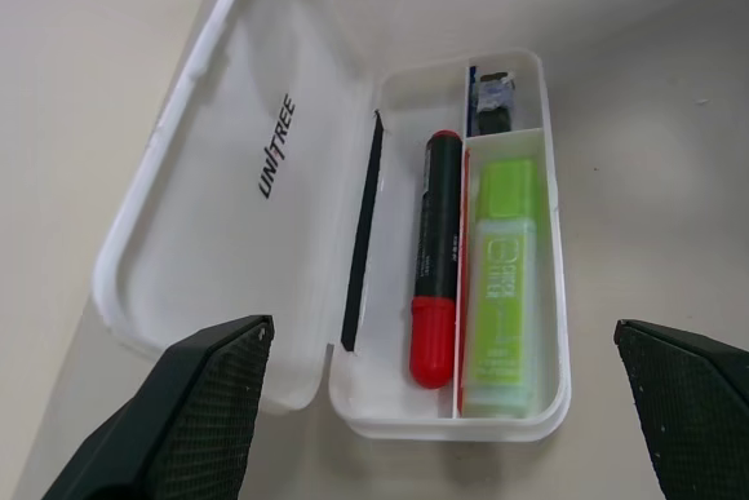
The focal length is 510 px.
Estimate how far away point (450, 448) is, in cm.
19.6
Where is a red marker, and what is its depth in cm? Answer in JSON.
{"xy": [437, 256], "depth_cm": 20.9}
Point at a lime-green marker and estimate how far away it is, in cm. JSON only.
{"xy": [502, 287], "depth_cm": 19.7}
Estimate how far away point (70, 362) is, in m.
0.288
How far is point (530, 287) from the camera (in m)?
0.202
